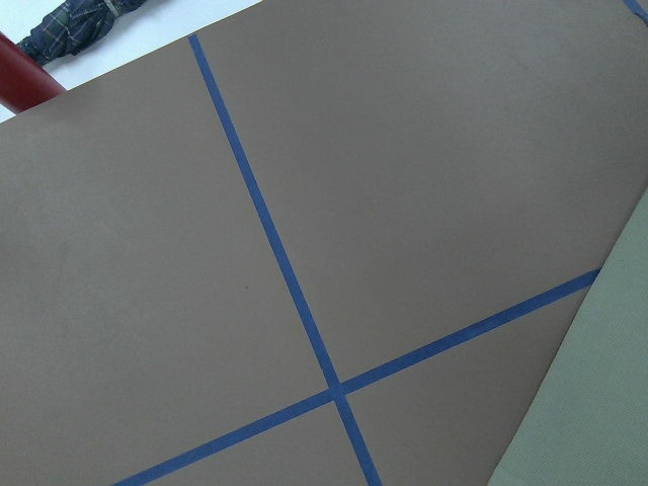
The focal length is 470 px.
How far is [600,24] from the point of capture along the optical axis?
17.51 inches

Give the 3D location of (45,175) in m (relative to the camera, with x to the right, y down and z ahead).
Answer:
(-0.290, -0.073, 0.487)

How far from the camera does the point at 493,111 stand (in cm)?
43.7

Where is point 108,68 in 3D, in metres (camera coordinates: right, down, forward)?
(-0.289, -0.238, 0.629)

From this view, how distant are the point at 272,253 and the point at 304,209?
0.051 m

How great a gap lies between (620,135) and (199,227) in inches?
15.29

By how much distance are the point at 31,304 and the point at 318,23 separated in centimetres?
39.9

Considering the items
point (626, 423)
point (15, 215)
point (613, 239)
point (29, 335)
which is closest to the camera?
point (626, 423)

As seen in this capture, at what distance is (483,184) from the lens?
41.9cm

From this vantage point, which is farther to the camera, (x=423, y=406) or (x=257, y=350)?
(x=257, y=350)

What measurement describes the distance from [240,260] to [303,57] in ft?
0.721

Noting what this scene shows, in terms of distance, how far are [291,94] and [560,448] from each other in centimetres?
38.9

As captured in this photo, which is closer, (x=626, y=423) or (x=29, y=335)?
(x=626, y=423)

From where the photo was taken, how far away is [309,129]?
18.06 inches

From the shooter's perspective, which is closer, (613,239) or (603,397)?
(603,397)

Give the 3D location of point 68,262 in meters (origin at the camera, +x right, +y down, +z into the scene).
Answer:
(-0.248, 0.016, 0.456)

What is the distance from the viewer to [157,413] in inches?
15.93

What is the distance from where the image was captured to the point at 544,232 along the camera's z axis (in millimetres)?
400

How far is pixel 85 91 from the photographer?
0.509 meters

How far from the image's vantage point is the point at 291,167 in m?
0.450

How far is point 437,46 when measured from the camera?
1.521 feet

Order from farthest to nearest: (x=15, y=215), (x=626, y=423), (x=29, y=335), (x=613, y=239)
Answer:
(x=15, y=215), (x=29, y=335), (x=613, y=239), (x=626, y=423)

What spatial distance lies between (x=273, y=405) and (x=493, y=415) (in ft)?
0.578
